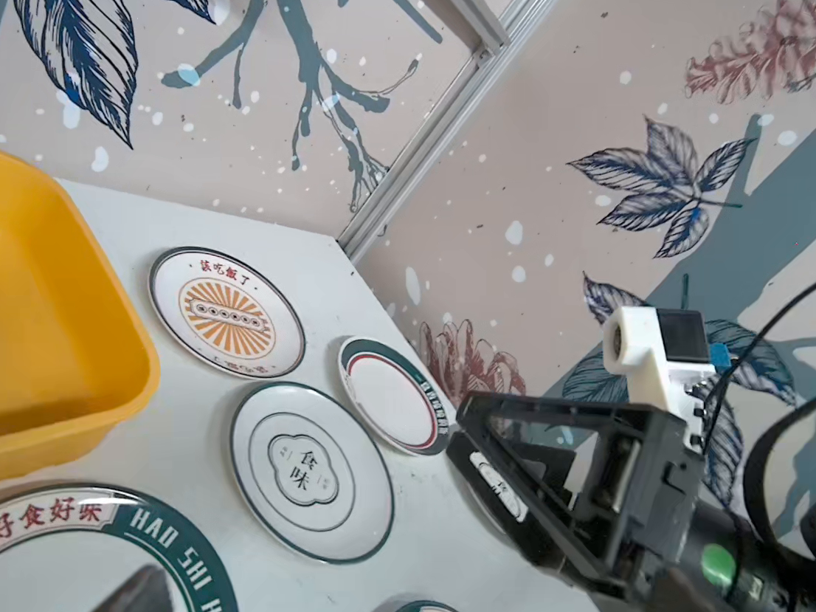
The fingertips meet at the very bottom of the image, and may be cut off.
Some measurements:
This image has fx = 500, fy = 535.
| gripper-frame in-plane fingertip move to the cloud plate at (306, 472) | left 3.6 in, down 10.3 in |
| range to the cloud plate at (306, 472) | 18.8 in |
